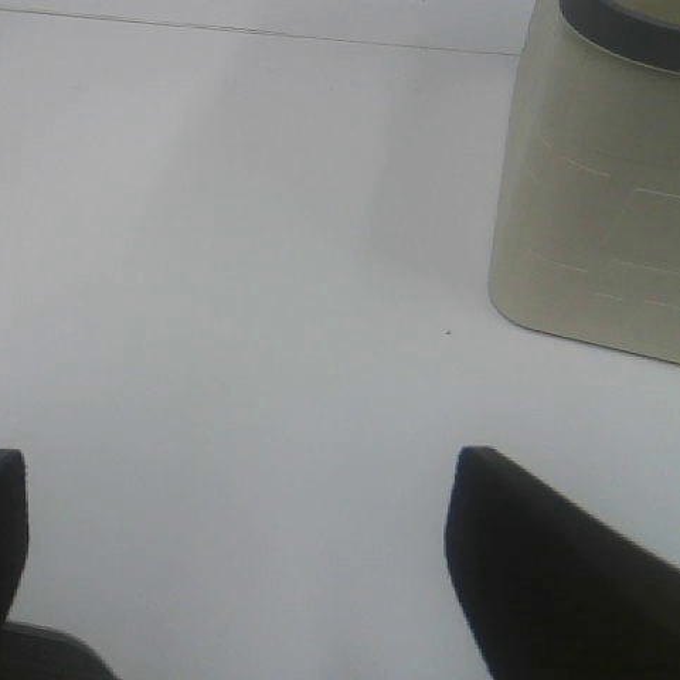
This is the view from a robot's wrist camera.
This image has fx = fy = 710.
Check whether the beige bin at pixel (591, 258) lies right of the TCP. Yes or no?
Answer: Yes.
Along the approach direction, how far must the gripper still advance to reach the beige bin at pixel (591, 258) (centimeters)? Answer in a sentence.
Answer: Along the gripper's pointing direction, the beige bin at pixel (591, 258) lies ahead of the fingertips by 28.1 cm.
